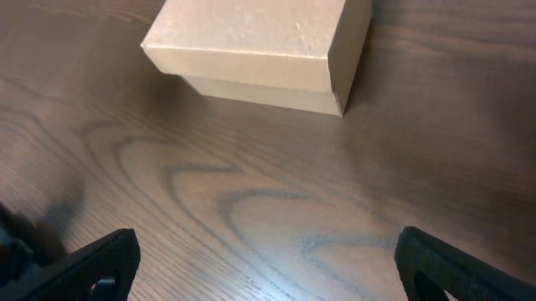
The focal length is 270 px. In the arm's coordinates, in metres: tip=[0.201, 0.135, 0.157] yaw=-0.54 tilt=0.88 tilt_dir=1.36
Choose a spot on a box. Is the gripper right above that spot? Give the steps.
Box: at (261, 51)
Spot straight below the gripper: (335, 255)
Offset right in the picture ≈ -0.029 m
Offset up in the picture ≈ 0.149 m
Picture right, in the arm's axes = (cos(yaw), sin(yaw)) = (cos(-0.54), sin(-0.54)) = (0.858, -0.514)
Picture up, in the arm's axes = (-sin(yaw), cos(yaw)) = (0.514, 0.858)
Move = offset right × picture right + offset up × picture up = -0.029 × (0.858, -0.514) + 0.149 × (0.514, 0.858) = (0.052, 0.143) m
Target = tip + move = (0.201, 0.135) + (0.052, 0.143) = (0.253, 0.278) m
Length of the move = √(0.052² + 0.143²) = 0.152 m
Lined up (within 0.02 m)? 0.152 ≥ 0.02, so no
